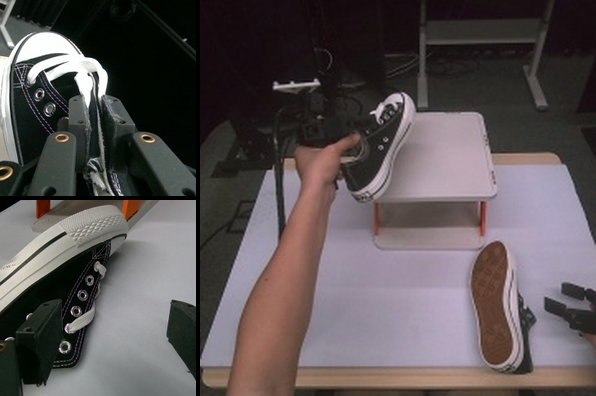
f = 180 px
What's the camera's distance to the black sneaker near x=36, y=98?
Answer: Roughly 0.106 metres.
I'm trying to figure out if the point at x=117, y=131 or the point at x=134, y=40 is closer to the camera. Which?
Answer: The point at x=117, y=131 is closer to the camera.
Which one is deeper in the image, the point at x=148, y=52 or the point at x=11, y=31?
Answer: The farther one is the point at x=11, y=31.
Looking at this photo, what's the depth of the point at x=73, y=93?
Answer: It's about 0.115 metres away.
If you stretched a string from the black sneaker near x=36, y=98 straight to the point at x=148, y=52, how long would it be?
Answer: Around 1.289 metres.
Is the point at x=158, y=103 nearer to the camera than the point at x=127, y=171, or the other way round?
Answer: The nearer one is the point at x=127, y=171.
